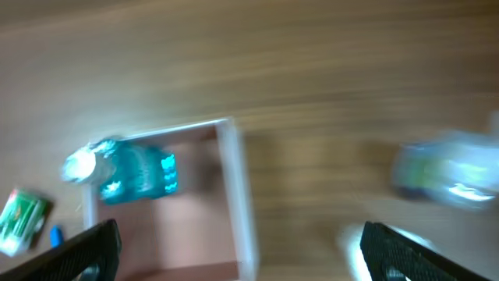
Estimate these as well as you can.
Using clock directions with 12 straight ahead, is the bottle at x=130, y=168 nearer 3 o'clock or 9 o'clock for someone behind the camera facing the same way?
9 o'clock.

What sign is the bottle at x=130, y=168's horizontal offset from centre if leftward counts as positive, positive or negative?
Positive.

